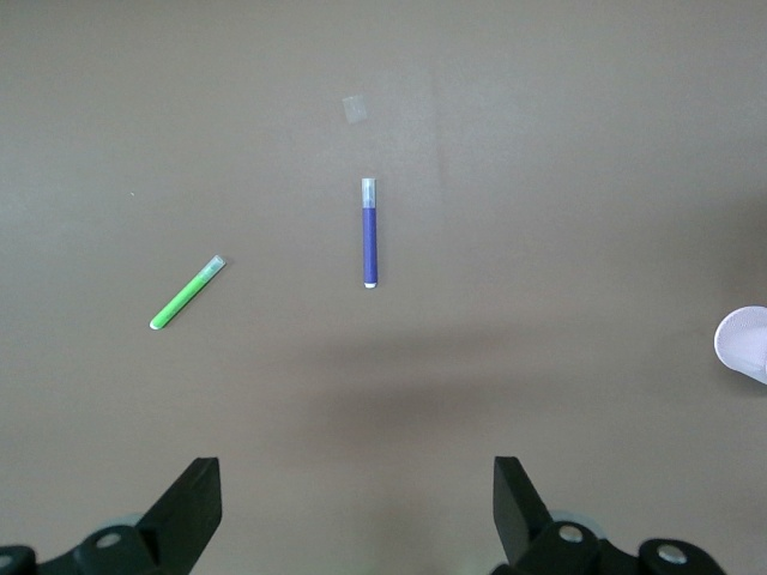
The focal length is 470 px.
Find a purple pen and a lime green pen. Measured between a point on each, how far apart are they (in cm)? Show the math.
Purple pen: at (368, 182), depth: about 55.7 cm
Lime green pen: at (213, 266), depth: about 58.7 cm
Difference in the image plane: about 22.1 cm
Depth difference = 58.7 - 55.7 = 3.0 cm
Total distance = sqrt(difference in the image plane^2 + depth difference^2) = sqrt(22.1^2 + 3.0^2) = 22.3 cm
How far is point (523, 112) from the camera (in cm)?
53.3
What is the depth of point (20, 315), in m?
0.625
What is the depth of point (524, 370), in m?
0.576
